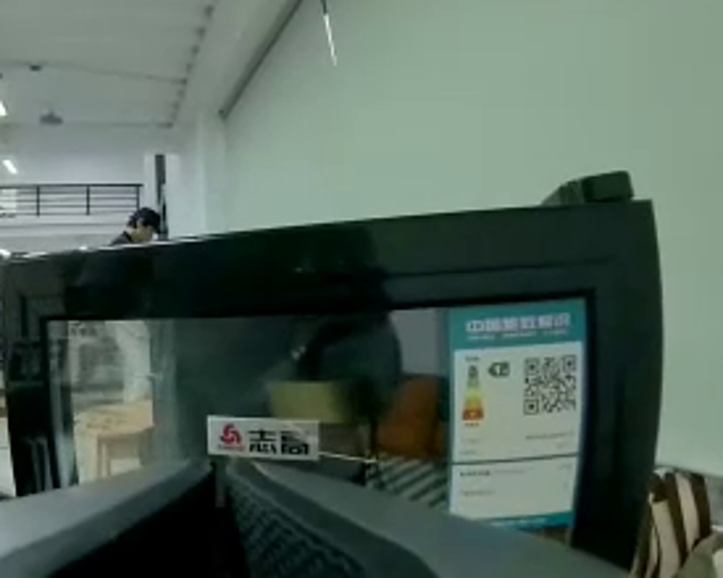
Prompt: Check: point (x=145, y=72) nearer than 600 centimeters to camera?
Response: yes

Prompt: Tell me the distance between point (x=587, y=321) and point (x=145, y=72).
Response: The real-world distance between point (x=587, y=321) and point (x=145, y=72) is approximately 344.4 centimeters.

Prompt: Quick one: depth of point (x=479, y=235)?
Response: Point (x=479, y=235) sits 20.9 centimeters from the camera.

Prompt: Need the farther of point (x=1, y=521) and point (x=227, y=116) from the camera.
Response: Between point (x=227, y=116) and point (x=1, y=521), the one that lies farther from the camera is point (x=227, y=116).

